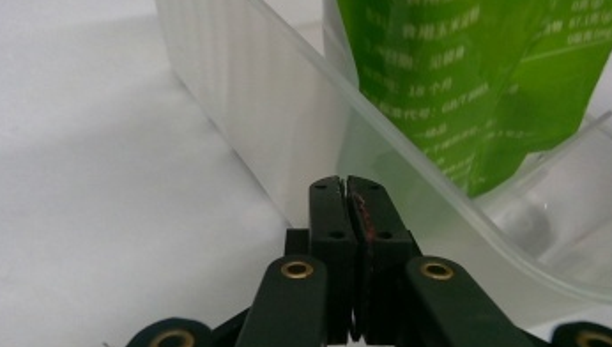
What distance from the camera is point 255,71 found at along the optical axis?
0.14m

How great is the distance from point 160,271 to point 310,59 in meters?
0.10

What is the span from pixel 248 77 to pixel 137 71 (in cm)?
11.2

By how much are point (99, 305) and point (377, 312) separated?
11.3 centimetres

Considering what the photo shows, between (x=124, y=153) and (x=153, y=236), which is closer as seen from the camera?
(x=153, y=236)

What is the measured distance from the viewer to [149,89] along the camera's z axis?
0.711ft

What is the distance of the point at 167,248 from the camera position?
15.9 cm

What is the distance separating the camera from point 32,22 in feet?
0.78

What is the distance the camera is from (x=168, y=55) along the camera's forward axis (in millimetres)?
218

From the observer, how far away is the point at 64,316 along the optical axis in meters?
0.14

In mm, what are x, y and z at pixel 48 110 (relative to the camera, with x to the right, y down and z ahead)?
(-131, -32, 194)

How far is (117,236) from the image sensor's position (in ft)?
0.52

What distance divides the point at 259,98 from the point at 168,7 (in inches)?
3.18

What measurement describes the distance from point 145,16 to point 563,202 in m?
0.28

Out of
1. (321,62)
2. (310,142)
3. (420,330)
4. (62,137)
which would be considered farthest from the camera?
(62,137)

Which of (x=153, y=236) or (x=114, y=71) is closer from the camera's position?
(x=153, y=236)

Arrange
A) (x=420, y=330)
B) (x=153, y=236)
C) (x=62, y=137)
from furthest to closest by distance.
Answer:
(x=62, y=137), (x=153, y=236), (x=420, y=330)

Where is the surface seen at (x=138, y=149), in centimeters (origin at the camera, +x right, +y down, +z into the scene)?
(-8.3, -1.2, 18.9)

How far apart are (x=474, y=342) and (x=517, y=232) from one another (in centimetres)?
16.6

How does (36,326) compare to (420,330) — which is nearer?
(420,330)

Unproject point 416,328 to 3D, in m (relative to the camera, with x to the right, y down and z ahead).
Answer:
(0.020, 0.027, 0.067)

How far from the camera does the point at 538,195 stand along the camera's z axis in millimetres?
215

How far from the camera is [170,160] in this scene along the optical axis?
0.19 metres
